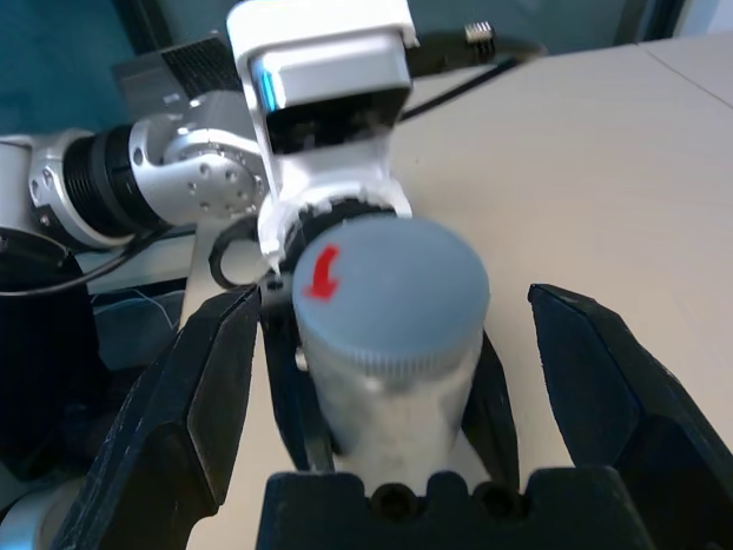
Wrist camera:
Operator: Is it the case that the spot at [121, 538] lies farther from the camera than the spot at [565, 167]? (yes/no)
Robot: No.
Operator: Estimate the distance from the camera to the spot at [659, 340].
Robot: 34.7 cm or so.
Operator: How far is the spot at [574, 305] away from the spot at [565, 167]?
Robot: That's roughly 45.3 cm.
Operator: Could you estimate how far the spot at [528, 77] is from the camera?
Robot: It's about 67.5 cm away.
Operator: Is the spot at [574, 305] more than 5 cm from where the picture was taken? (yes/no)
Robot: Yes.
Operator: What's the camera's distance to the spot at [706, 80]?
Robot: Estimated at 62.7 cm.
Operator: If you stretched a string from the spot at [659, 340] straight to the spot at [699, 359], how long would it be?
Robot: Approximately 2.7 cm.
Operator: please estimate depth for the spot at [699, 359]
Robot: Approximately 33.5 cm.
